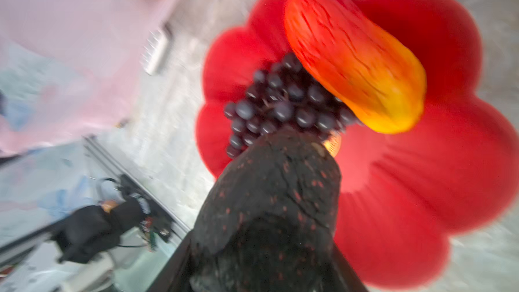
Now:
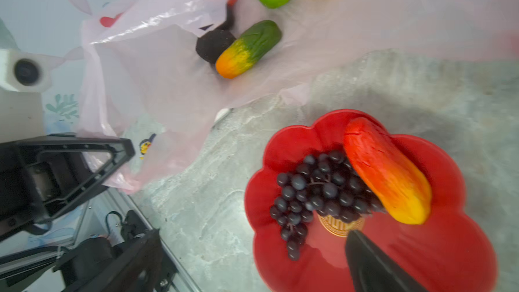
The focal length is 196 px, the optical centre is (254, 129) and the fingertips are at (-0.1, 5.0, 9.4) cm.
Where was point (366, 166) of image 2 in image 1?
[318, 61]
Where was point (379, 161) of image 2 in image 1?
[335, 46]
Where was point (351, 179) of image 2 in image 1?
[310, 88]
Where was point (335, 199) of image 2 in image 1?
[291, 120]
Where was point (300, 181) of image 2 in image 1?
[245, 107]
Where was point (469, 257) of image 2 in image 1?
[484, 163]
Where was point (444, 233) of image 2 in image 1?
[446, 136]
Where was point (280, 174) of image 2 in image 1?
[227, 104]
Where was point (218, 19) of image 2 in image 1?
out of view
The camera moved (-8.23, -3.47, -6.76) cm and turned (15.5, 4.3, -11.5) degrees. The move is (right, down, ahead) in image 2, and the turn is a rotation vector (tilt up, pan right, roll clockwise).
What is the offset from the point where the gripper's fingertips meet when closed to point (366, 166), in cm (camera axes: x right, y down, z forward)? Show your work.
In image 1: (318, 61)
Lens distortion: small
Without the rotation = (318, 61) rotated by (-15.5, -4.3, 11.5) degrees = (306, 129)
Disparity in x = 306 - 366 = -60 px
Pixels from centre = 306 - 254 = 52 px
Depth = (focal length × move right - pixels from centre × move ahead) / disparity = (196 × (-8.23) - 52 × (-6.76)) / (-60) = (-1613.08 - (-351.52)) / (-60) = -1261.56 / (-60) = 21.0 cm
Right of the camera ≈ 12.1 cm
Down from the camera ≈ 3.7 cm
Offset = (right, down, depth) - fingertips = (12.1, 3.7, 21.0) - (-0.1, 5.0, 9.4) = (12.2, -1.3, 11.6) cm
If I closed now, would that point be between the fingertips? no
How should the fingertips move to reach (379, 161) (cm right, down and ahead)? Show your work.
In image 1: (335, 46)
Lens distortion: small
Without the rotation = (335, 46) rotated by (-15.5, -4.3, 11.5) degrees = (322, 119)
Disparity in x = 322 - 379 = -57 px
Pixels from centre = 322 - 254 = 68 px
Depth = (focal length × move right - pixels from centre × move ahead) / disparity = (196 × (-8.23) - 68 × (-6.76)) / (-57) = (-1613.08 - (-459.68)) / (-57) = -1153.4 / (-57) = 20.2 cm
Right of the camera ≈ 13.0 cm
Down from the camera ≈ 3.0 cm
Offset = (right, down, depth) - fingertips = (13.0, 3.0, 20.2) - (-0.1, 5.0, 9.4) = (13.1, -2.0, 10.8) cm
If I closed now, would that point be between the fingertips? no
